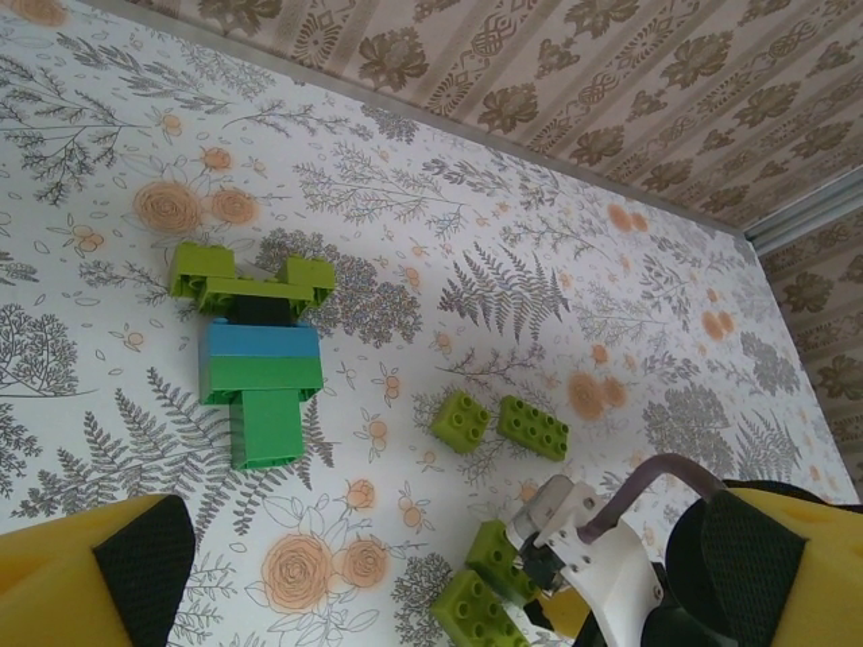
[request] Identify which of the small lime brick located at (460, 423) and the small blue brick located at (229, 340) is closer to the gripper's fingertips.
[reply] The small blue brick
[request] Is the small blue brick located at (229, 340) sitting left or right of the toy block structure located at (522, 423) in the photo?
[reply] Left
